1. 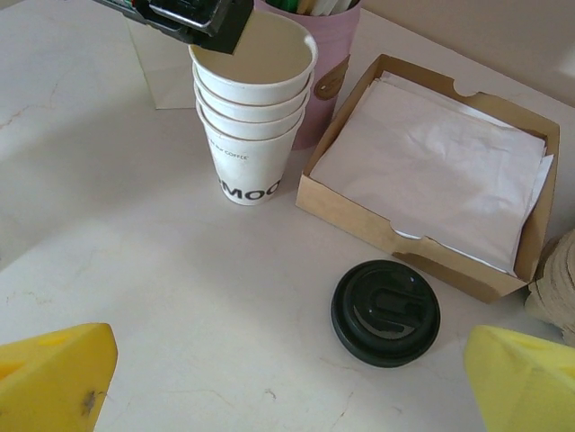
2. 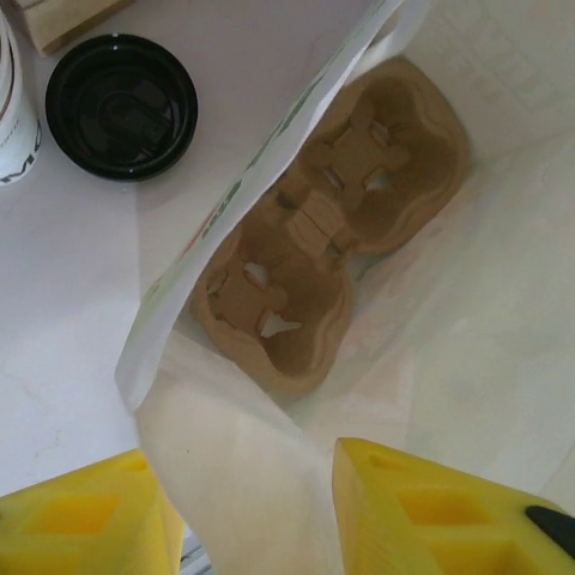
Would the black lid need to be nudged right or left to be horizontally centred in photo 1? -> Left.
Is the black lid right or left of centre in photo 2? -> Left.
